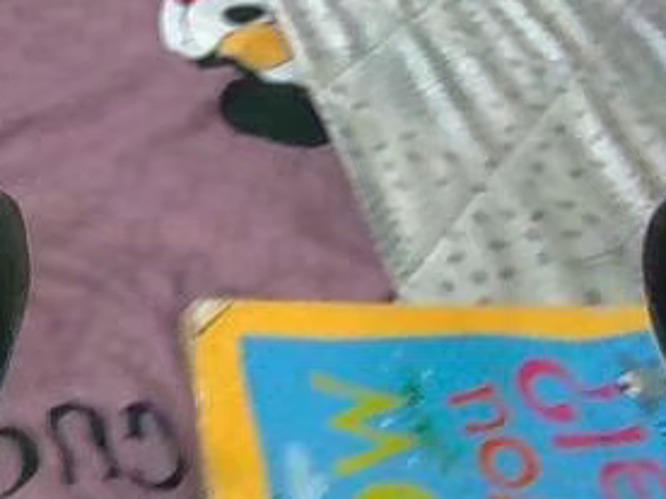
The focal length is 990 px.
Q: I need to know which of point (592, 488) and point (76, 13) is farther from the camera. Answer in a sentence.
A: Point (76, 13) is deeper.
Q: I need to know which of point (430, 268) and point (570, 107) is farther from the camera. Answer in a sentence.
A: Point (570, 107) is deeper.
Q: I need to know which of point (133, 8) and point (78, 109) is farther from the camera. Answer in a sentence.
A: Point (133, 8) is deeper.
